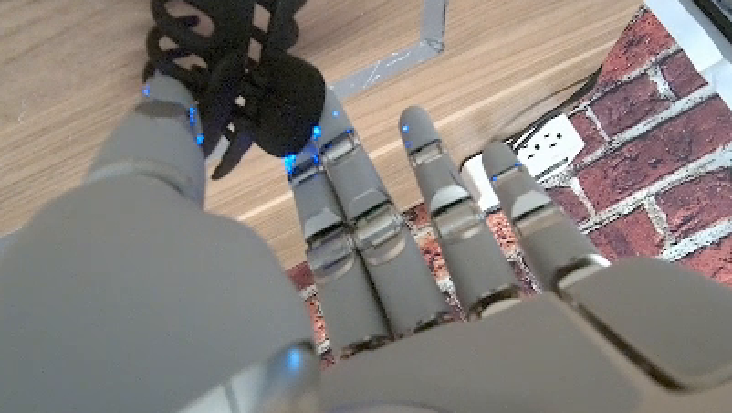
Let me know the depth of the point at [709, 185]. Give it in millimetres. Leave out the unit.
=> 480
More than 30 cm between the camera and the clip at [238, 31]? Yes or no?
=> no
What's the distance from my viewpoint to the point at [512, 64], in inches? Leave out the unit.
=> 13.7
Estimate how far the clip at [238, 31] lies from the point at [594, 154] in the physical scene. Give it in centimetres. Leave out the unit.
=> 51.6
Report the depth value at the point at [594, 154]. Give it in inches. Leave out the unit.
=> 20.8
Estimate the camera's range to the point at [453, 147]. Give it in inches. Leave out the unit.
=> 17.1
